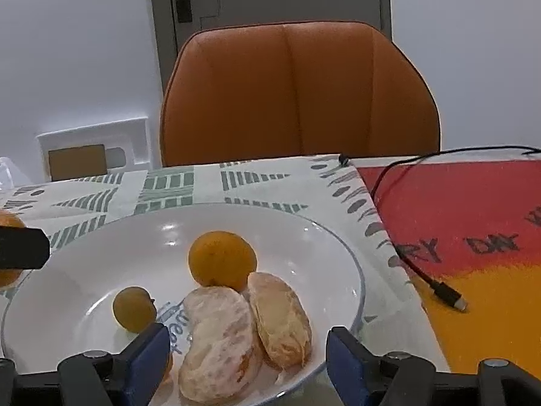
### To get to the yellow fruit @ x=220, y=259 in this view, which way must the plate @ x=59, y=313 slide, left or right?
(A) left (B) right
B

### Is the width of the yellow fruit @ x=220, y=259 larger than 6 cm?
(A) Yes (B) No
B

